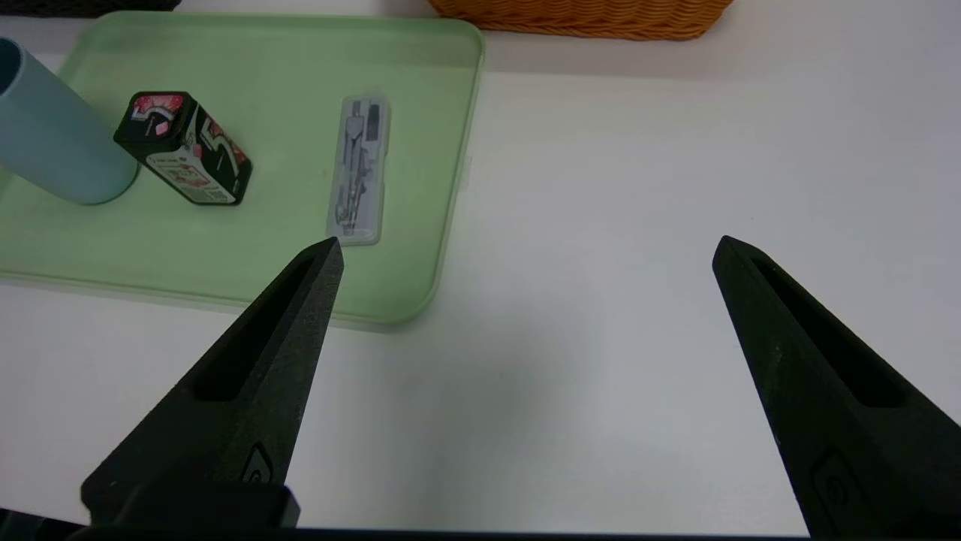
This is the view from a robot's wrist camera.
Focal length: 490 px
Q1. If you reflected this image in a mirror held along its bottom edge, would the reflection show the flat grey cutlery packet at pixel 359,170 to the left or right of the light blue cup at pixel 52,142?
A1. right

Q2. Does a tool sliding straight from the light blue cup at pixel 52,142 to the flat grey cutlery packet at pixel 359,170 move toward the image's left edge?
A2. no

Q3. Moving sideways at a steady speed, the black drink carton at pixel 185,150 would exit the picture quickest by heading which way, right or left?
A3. left

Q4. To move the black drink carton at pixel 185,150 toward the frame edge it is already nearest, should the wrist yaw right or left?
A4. right

